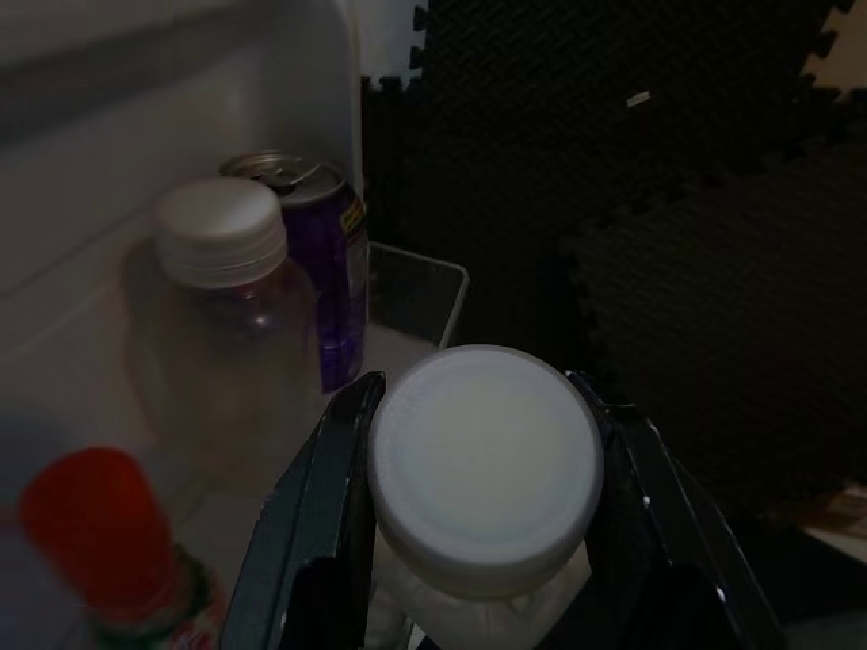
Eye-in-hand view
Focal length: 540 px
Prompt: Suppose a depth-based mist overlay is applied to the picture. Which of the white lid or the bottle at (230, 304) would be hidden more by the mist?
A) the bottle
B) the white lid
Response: A) the bottle

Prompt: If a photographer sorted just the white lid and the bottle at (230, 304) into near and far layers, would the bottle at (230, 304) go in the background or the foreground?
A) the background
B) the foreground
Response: A) the background

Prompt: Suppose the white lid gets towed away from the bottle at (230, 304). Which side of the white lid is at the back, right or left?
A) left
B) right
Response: A) left

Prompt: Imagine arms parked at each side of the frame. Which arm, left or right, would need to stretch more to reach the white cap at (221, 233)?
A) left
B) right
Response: B) right

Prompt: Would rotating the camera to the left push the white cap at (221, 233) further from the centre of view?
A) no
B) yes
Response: A) no

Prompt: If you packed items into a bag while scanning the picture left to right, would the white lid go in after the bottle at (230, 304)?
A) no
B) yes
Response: B) yes

